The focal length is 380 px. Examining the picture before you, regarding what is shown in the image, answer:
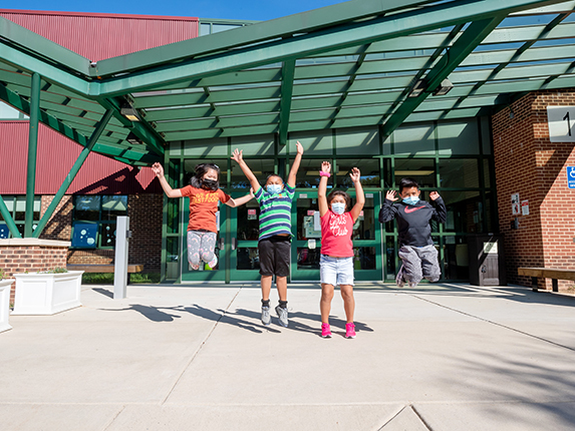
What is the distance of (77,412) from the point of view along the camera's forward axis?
7.11 ft

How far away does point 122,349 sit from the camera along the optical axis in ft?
11.5

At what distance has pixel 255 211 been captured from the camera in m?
10.8

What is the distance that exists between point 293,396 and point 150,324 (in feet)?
9.58

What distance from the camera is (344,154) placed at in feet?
35.8

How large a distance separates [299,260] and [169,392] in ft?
26.9

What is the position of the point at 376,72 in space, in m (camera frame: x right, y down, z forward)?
(1.88, -3.00, 7.86)

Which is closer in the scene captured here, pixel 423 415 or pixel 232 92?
pixel 423 415

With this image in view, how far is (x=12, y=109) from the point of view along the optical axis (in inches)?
584

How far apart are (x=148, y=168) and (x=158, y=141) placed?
3987mm

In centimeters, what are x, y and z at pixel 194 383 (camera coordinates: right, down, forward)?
(-64, 115, 261)

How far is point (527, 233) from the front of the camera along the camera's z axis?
8887 mm

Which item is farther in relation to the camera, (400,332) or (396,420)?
(400,332)

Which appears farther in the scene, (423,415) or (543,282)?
(543,282)

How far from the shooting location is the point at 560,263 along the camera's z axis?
8258mm

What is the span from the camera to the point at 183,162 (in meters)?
11.0

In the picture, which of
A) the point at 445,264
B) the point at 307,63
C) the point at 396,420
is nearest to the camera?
the point at 396,420

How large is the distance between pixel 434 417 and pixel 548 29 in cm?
782

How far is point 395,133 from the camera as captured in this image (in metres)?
10.9

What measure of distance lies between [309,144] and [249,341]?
26.2ft

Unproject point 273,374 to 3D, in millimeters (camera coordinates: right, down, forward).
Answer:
(-102, 1173, 2784)

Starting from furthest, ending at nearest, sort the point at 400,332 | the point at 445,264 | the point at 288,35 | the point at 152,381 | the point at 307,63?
the point at 445,264
the point at 307,63
the point at 288,35
the point at 400,332
the point at 152,381

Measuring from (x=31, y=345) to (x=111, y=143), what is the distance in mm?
9916
